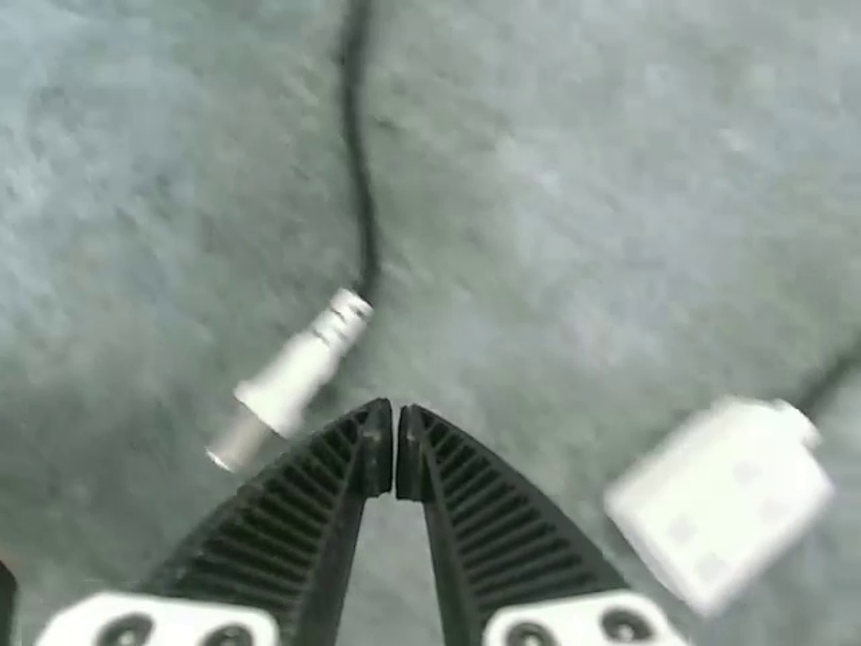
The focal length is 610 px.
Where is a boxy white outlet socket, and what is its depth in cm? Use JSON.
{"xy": [721, 501], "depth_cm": 15.8}
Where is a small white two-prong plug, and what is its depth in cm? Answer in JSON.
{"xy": [291, 377], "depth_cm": 16.8}
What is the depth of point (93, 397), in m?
0.169
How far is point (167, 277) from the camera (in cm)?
17.1
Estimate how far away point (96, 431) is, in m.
0.169
